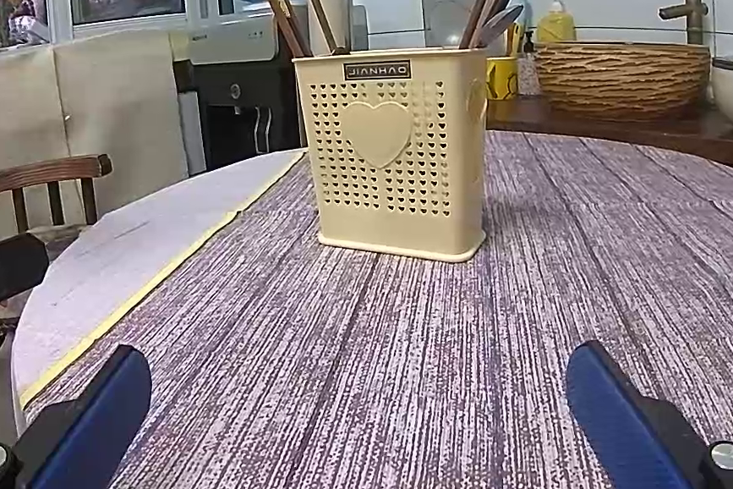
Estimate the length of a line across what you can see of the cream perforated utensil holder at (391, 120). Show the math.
Real span ≈ 13.6 cm
Edges: (309, 155), (483, 155)
Apparent span = 483 − 309 = 174 px
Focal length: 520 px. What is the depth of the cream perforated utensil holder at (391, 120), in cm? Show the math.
Depth = focal length × real span / apparent span = 520 × 13.6 / 174 = 40.6 cm
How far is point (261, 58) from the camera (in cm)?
101.8
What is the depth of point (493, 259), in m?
0.383
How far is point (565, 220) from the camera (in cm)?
43.8
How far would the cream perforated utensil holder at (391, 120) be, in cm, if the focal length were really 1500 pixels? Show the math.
Depth = focal length × real span / apparent span = 1500 × 13.6 / 174 = 117.2 cm
